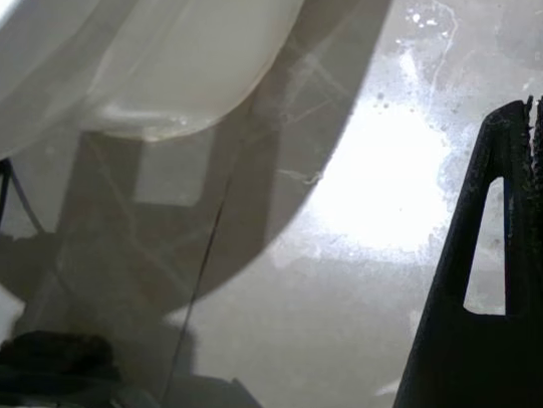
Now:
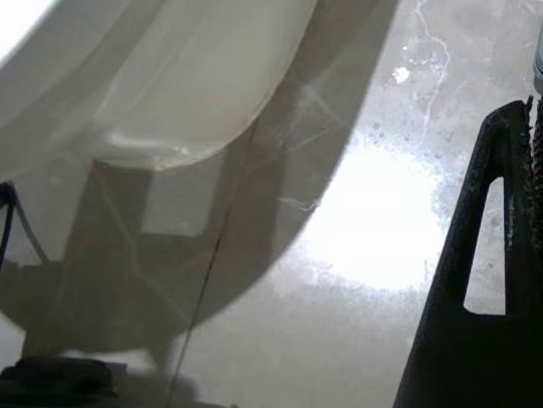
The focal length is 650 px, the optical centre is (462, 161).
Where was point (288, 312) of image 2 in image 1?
[291, 286]
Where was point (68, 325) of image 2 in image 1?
[67, 297]
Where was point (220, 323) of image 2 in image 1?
[221, 297]
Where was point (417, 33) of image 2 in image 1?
out of view
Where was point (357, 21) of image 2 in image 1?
out of view
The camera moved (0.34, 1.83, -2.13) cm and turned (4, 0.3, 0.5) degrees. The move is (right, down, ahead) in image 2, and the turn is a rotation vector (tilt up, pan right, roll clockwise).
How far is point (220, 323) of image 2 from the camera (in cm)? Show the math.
Same point in image 1: (221, 297)
Lens distortion: small
With the camera's turn undone = (221, 297) rotated by (-4, -0.3, -0.5) degrees = (214, 348)
Parallax in y = 348 - 323 = 25 px
Pixels from centre = 348 - 161 = 187 px
Depth = (focal length · move down - pixels from centre · move ahead) / parallax = (650 · 1.83 - 187 · (-2.13)) / 25 = (1189.5 - (-398.31)) / 25 = 1587.81 / 25 = 63.5 cm
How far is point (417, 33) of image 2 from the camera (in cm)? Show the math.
Same point in image 1: out of view, so can't triangulate
Depth by eye ≈ 69.7 cm
